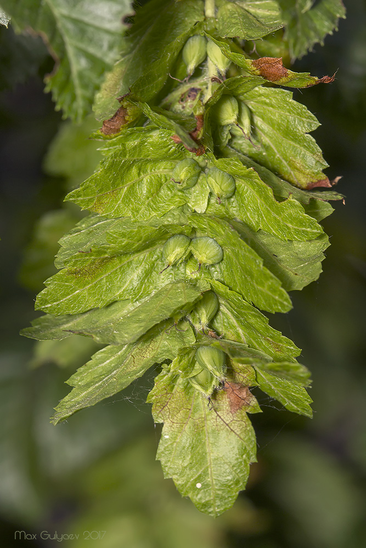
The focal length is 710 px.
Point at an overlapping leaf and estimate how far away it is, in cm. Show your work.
Pixel: (283, 138)
Opposite edges: (253, 90), (315, 186)
Apparent span = √((315 - 253)² + (186 - 90)²) = 114 px
Physical span ≈ 1.3 cm
Distance from the camera = focal length × physical span / apparent span = 710 × 1.3 / 114 = 8.1 cm
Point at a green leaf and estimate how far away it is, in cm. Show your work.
Pixel: (118, 318)
Opposite edges: (23, 334), (199, 298)
Apparent span = √((199 - 23)² + (334 - 298)²) = 180 px
Physical span ≈ 1.9 cm
Distance from the camera = focal length × physical span / apparent span = 710 × 1.9 / 180 = 7.5 cm
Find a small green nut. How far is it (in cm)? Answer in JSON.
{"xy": [194, 52], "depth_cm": 7.7}
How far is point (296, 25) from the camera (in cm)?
7.4
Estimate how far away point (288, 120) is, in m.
0.079
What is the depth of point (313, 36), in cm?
7.7
